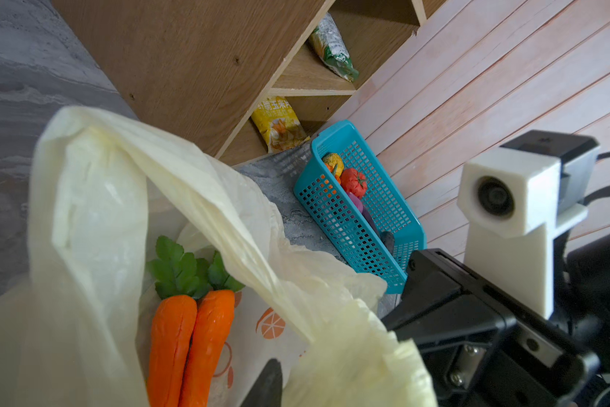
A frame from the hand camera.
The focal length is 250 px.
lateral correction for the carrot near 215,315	left
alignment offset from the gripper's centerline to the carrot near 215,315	left: 10 cm, down: 7 cm
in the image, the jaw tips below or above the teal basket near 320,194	below
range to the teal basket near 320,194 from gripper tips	38 cm
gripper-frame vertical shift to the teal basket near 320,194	down: 6 cm
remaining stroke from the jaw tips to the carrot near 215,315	10 cm
